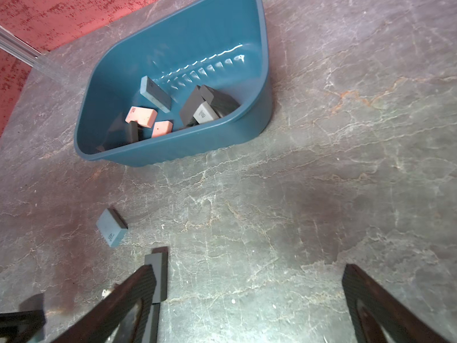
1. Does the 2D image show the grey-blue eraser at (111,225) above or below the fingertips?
above
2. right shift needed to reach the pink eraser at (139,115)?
no
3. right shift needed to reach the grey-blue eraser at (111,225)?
no
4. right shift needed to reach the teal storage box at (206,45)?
no
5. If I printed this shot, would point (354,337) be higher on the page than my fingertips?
no
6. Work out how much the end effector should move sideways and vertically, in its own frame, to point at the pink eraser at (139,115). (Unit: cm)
left 16 centimetres, then up 3 centimetres
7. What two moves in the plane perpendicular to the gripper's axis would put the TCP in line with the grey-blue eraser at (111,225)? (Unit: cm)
left 18 centimetres, then down 8 centimetres
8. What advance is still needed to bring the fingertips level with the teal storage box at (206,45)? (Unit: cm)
25 centimetres
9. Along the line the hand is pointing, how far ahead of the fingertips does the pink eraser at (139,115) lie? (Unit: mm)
223 millimetres
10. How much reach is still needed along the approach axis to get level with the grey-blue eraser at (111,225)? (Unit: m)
0.13 metres
